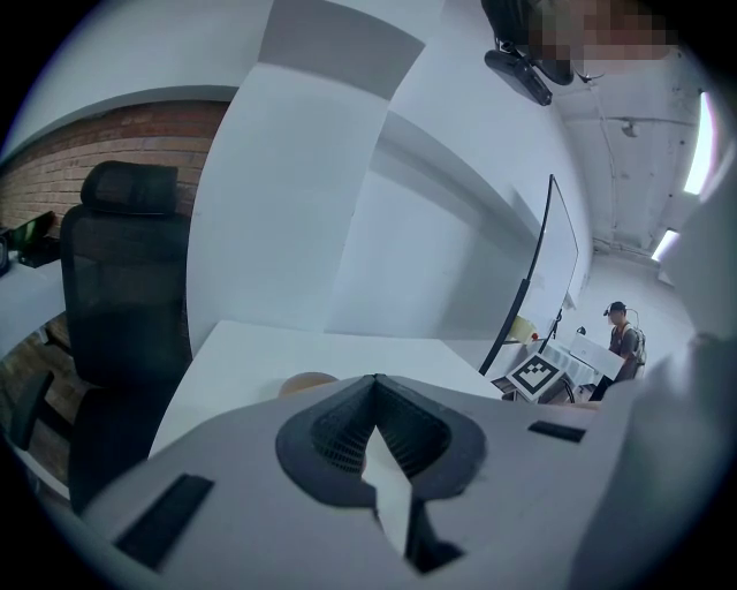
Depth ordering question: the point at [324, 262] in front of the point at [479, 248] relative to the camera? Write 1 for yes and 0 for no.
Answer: 1
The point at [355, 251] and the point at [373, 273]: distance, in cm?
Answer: 12.0 cm.
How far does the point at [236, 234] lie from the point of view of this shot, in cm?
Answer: 35.7 cm.
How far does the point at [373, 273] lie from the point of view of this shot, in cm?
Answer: 70.9 cm.
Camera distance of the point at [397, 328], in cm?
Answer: 85.7 cm.
